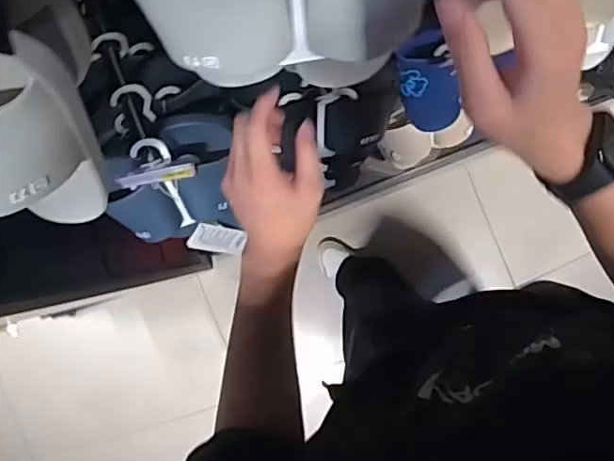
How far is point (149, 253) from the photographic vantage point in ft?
3.760

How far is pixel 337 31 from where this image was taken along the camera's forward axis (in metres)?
0.369

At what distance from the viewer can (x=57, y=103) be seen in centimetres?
35.8

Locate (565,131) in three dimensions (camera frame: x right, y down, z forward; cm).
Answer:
(14.3, -5.4, 29.4)

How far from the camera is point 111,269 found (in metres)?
0.912

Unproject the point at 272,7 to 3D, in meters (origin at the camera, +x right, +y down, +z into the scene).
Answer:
(-0.026, -0.141, 0.353)

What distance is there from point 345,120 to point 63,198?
0.373 metres

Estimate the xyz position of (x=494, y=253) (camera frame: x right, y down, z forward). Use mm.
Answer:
(501, 67, 1499)

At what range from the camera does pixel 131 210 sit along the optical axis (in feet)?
2.330

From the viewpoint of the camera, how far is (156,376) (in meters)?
1.544

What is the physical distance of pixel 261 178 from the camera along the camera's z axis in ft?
1.520

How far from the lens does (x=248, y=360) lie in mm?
503

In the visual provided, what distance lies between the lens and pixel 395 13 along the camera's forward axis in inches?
14.04
